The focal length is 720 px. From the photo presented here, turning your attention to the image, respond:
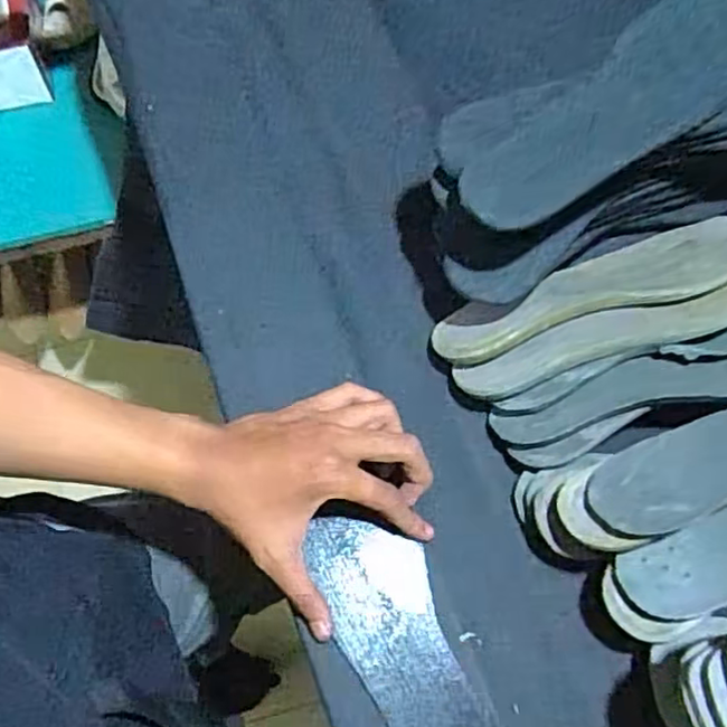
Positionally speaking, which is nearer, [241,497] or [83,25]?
[241,497]

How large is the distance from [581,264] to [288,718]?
1002 mm

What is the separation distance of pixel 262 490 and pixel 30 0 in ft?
2.789

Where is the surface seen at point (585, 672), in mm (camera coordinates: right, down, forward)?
(139, 196, 456)

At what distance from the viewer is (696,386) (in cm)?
47.6

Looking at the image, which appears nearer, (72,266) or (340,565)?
(340,565)

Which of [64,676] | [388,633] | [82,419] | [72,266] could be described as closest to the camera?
[64,676]

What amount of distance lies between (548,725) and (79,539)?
0.335m

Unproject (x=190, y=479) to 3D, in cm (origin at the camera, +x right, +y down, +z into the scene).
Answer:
(-10.6, 7.1, 42.6)

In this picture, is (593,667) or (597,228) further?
(597,228)

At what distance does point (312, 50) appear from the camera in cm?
64.4

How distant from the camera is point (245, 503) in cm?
42.4

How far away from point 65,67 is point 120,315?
34.0 cm

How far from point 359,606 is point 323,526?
5.6 cm

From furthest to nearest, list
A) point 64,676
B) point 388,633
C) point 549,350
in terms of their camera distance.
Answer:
point 549,350, point 388,633, point 64,676

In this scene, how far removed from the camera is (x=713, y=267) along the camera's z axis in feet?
1.685

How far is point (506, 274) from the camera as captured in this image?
18.79 inches

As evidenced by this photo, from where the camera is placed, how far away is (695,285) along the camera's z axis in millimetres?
507

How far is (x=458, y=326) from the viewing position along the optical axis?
51.4 centimetres

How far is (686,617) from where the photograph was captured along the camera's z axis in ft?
1.352

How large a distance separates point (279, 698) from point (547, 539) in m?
0.939

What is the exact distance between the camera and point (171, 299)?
1.063m

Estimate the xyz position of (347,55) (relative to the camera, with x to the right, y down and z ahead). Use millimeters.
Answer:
(-17, -259, 643)
